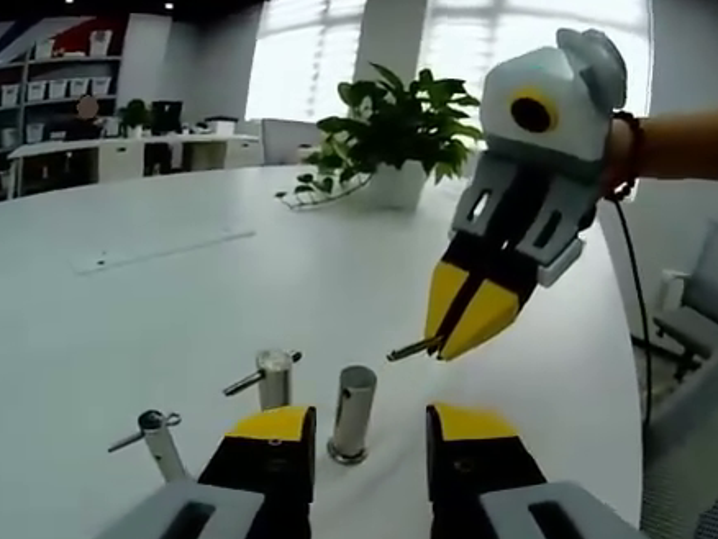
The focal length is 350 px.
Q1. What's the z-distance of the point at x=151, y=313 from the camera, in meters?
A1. 0.294 m

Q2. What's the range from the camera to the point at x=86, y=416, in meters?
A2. 0.166 m

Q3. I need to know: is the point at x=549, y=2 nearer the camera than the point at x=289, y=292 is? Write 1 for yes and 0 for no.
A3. 0

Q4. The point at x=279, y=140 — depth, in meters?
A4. 1.675 m

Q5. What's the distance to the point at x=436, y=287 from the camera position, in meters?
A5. 0.184 m

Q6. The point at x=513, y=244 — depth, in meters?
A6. 0.180 m

